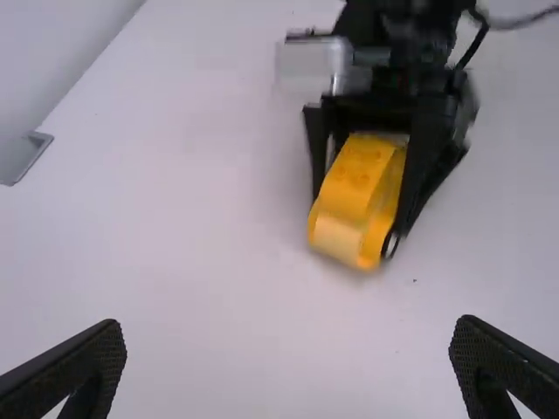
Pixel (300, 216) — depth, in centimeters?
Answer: approximately 27.4 cm
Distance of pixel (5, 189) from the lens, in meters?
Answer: approximately 0.329 m
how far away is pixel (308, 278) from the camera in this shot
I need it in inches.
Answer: approximately 9.8 in
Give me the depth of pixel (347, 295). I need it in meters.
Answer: approximately 0.240 m
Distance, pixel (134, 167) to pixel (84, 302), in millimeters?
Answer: approximately 128 mm
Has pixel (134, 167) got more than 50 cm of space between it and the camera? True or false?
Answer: false
